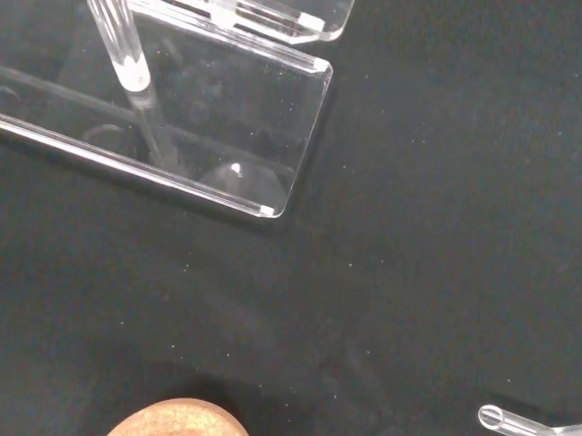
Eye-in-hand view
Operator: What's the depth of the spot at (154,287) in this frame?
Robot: 31.7 centimetres
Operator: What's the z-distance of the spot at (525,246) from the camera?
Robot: 33.8 centimetres
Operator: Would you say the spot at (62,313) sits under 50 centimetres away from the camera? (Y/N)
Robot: Y
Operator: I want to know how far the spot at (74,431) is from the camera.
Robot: 29.8 centimetres
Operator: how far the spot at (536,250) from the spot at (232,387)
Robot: 17.9 centimetres
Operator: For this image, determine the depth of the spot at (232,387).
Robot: 30.9 centimetres
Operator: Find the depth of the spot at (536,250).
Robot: 33.8 centimetres
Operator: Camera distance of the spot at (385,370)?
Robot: 31.6 centimetres
